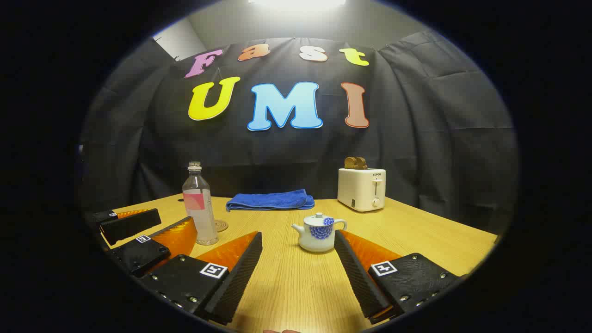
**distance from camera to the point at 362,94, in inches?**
Maybe 27.0 in.

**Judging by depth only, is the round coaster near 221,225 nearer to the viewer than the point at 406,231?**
no

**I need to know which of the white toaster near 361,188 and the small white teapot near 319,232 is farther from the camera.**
Looks like the white toaster.

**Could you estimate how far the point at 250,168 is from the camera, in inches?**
The point at 250,168 sits about 26.3 in away.

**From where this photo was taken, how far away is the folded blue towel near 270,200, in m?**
Maybe 0.560 m.

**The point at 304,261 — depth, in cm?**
Looks like 22.1 cm.

